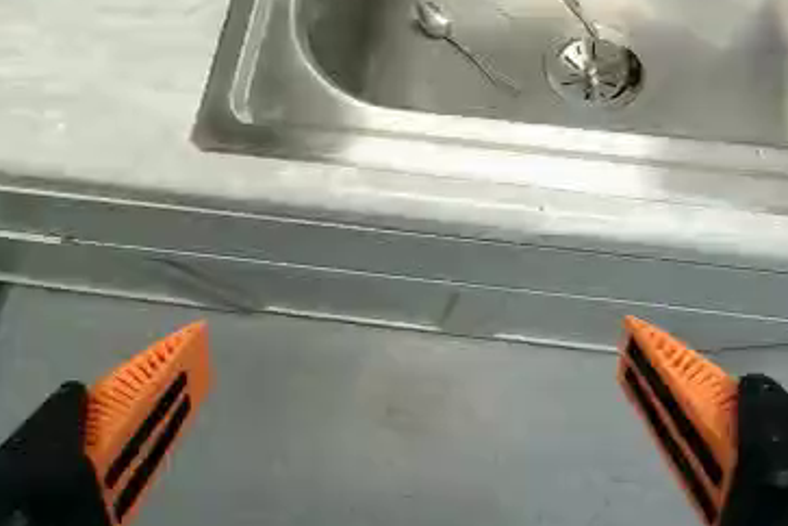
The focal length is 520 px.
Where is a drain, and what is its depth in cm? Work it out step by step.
Pixel: (595, 74)
Edges: (545, 71), (641, 71)
Span in pixels = 641 - 545 = 96 px
Physical span ≈ 10.4 cm
Depth = focal length · physical span / span in pixels = 520 · 10.4 / 96 = 56.3 cm
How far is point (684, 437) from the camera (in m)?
0.138
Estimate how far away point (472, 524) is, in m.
0.942
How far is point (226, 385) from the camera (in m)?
1.008
